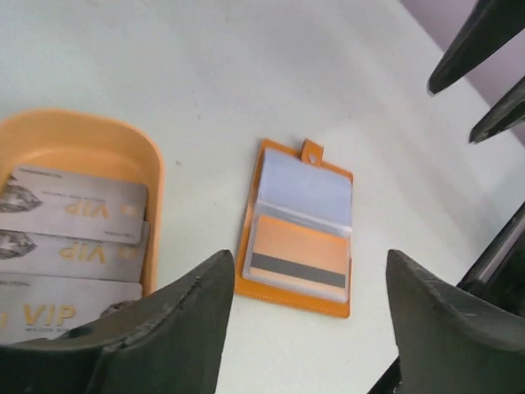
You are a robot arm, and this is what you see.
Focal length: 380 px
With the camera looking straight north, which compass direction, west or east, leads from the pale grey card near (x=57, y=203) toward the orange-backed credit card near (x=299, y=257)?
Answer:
east
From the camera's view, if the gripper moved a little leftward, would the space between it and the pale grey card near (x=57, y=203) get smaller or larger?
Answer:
smaller
